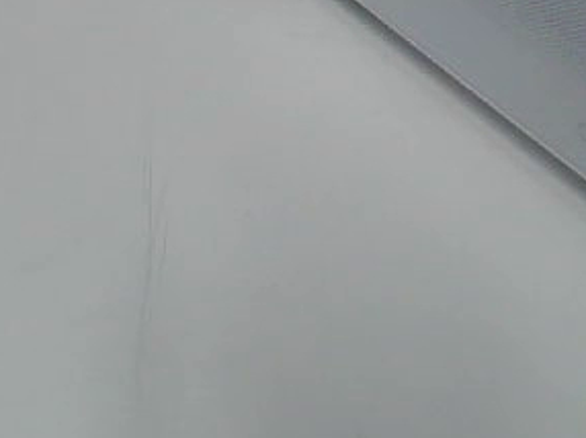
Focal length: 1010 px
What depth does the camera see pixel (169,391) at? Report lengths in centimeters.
40.0 cm

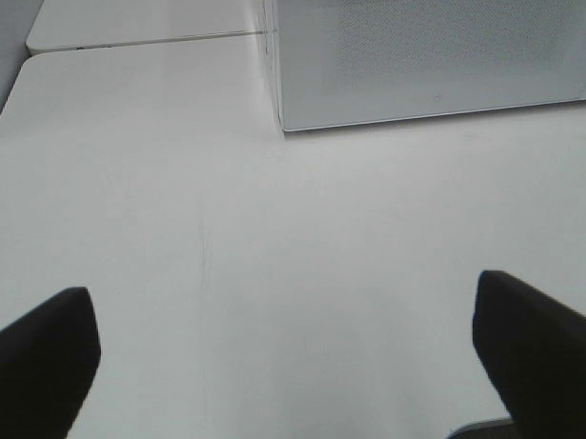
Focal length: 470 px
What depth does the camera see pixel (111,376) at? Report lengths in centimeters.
38.0 cm

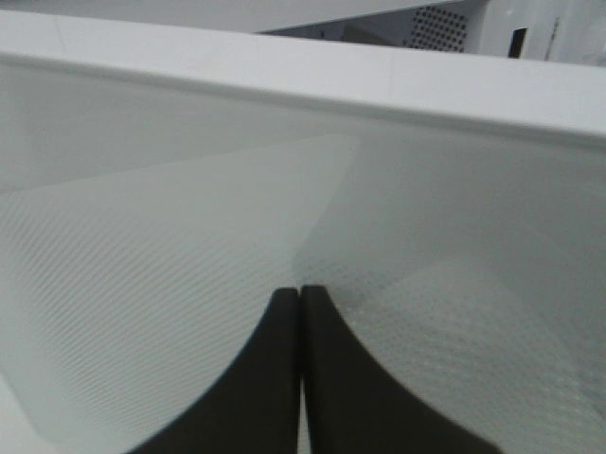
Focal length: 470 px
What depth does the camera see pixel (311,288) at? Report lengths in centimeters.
11.5 cm

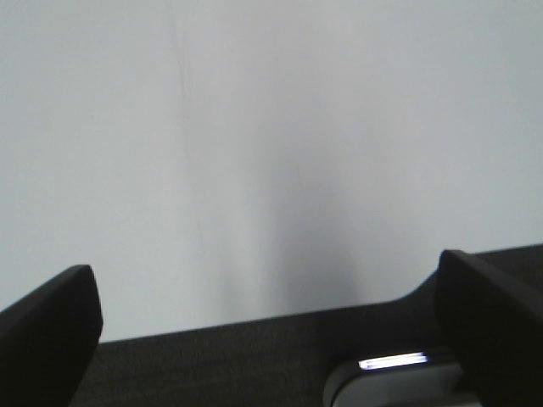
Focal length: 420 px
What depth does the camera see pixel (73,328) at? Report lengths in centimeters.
10.6 cm

